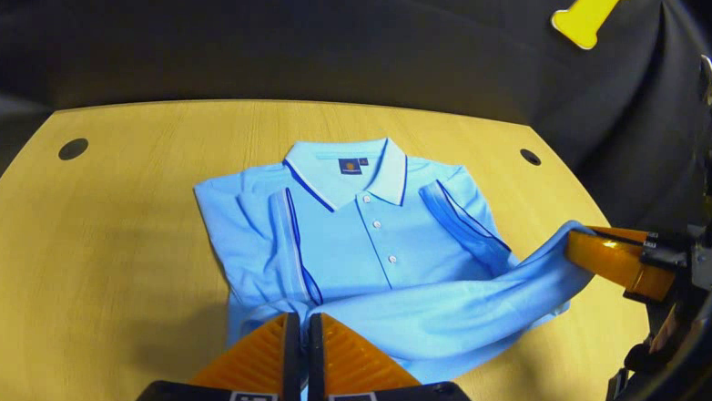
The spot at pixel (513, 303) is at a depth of one hundred ninety-six millimetres.
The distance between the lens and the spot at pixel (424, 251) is three hundred nineteen millimetres.
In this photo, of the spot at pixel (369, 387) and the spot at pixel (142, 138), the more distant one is the spot at pixel (142, 138).
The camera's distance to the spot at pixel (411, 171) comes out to four hundred twelve millimetres.
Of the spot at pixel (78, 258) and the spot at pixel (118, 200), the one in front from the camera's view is the spot at pixel (78, 258).
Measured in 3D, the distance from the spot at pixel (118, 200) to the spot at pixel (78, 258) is ninety-six millimetres.
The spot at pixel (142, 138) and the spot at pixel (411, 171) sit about three hundred ninety-seven millimetres from each other.
